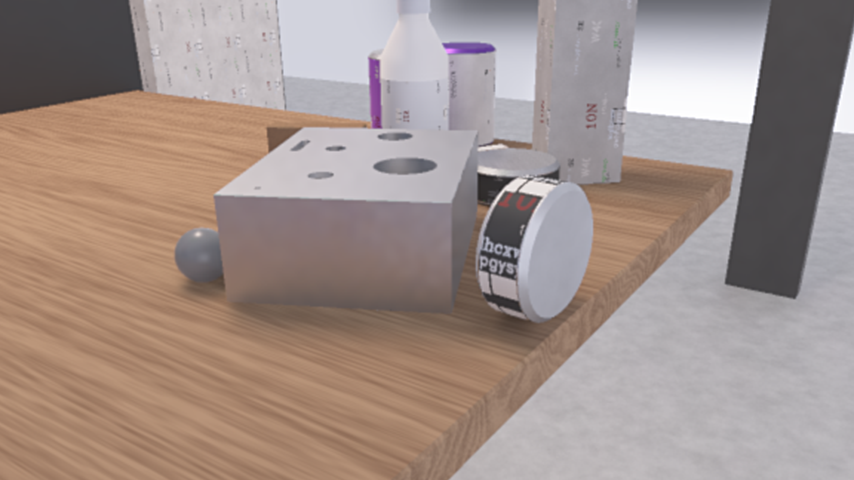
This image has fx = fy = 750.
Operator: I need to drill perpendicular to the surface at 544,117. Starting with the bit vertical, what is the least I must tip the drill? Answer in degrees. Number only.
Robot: 89
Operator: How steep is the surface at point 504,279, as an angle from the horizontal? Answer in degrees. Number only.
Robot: 84
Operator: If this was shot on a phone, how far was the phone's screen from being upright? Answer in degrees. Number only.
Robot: 21
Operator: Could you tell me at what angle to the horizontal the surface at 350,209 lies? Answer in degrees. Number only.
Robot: 90
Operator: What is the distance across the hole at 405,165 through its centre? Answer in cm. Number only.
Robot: 4
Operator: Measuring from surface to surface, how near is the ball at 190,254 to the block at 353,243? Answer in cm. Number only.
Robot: 1
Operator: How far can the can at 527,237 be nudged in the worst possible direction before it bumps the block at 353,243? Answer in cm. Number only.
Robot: 2
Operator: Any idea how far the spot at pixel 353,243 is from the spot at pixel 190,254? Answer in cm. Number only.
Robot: 12
